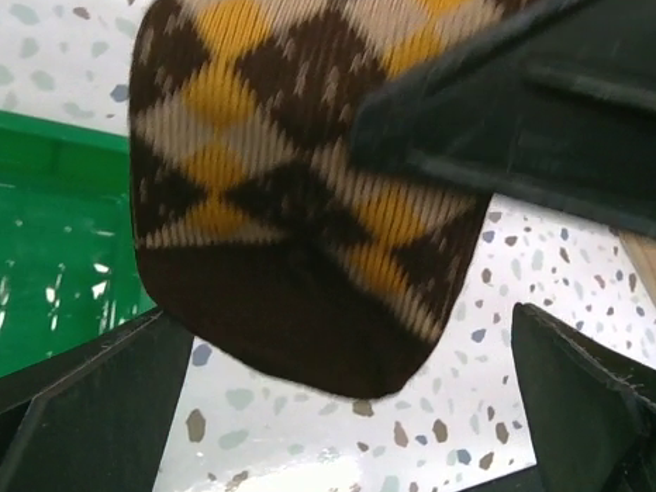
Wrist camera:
The actual distance between the argyle sock seen at [287, 162] and the point at [145, 443] is close to 6.9 centimeters.
The distance between the lens and the argyle sock seen at [287, 162] is 11.0 centimeters.
In camera coordinates, the point at [145, 443] has a depth of 12.4 centimeters.
The range from the camera to the point at [234, 416] is 38.7 centimeters.
